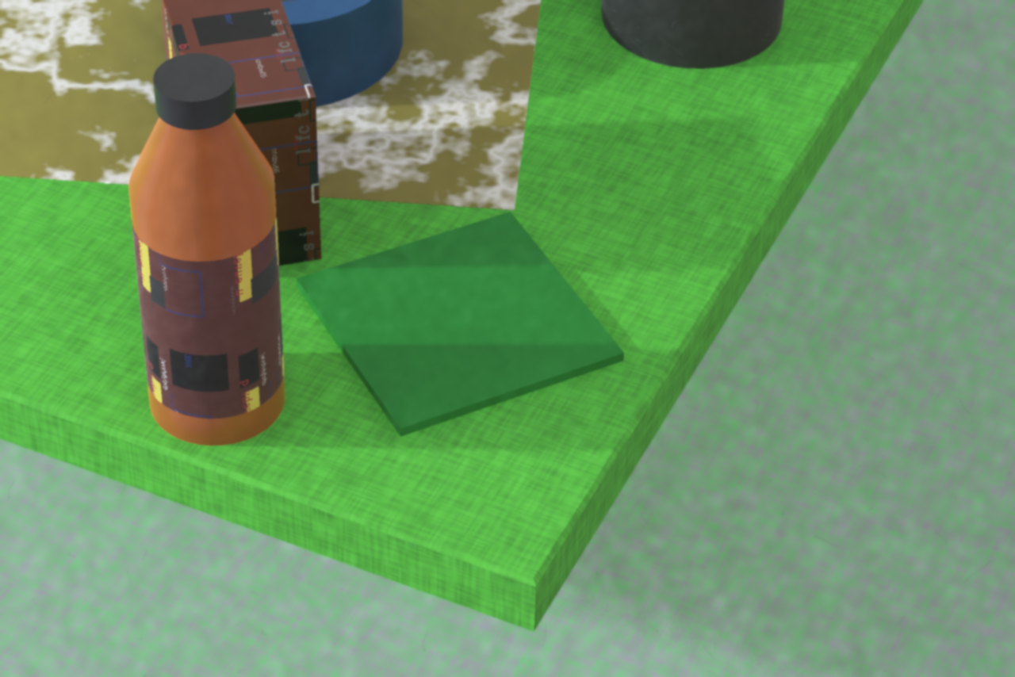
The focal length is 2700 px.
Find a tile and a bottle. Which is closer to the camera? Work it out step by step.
Tile: pixel (457, 323), depth ~ 113.3 cm
Bottle: pixel (207, 261), depth ~ 101.8 cm
Depths: 101.8 < 113.3
Answer: bottle
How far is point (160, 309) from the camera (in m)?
1.041
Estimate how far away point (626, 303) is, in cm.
115.2
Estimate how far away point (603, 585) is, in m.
1.854
